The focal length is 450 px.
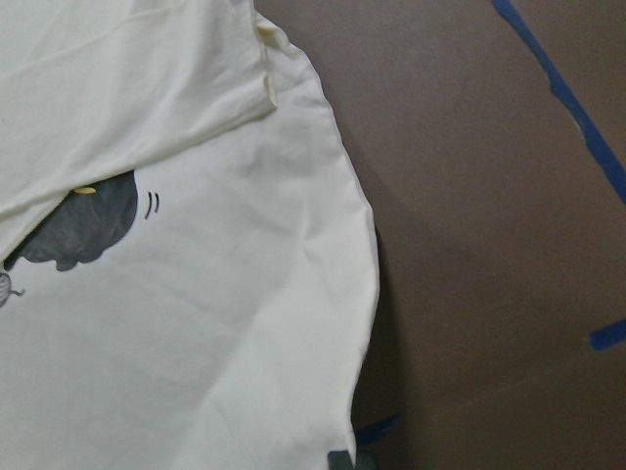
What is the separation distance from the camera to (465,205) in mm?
288

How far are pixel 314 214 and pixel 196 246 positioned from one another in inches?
3.75

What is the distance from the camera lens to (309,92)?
0.331m

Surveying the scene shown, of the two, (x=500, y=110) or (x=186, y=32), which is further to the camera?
(x=186, y=32)

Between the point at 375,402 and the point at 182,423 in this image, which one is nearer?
the point at 375,402

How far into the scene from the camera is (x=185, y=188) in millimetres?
349

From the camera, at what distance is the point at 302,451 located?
8.53 inches

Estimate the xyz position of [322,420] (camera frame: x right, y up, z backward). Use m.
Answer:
(0.004, -0.089, -0.216)

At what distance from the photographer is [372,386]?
0.935 ft

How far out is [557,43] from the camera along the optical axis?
0.937 ft

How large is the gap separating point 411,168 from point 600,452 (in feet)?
0.634

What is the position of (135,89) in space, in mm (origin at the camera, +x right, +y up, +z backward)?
(-149, 120, -377)

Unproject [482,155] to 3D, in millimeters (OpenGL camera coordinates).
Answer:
(108, 50, -289)

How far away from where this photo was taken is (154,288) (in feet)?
1.127

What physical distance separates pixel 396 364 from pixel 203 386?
132 mm

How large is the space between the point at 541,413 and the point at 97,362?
1.003 ft

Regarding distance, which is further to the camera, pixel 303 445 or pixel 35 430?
pixel 35 430

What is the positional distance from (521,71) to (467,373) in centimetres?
19.3

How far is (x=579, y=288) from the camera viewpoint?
0.261 metres

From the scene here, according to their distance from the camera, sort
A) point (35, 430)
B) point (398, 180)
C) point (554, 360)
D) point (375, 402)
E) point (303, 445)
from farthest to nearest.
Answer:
point (35, 430)
point (398, 180)
point (375, 402)
point (554, 360)
point (303, 445)

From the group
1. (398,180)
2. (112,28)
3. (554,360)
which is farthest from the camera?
(112,28)

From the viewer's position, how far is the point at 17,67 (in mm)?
425

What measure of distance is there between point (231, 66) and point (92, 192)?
15.4 cm
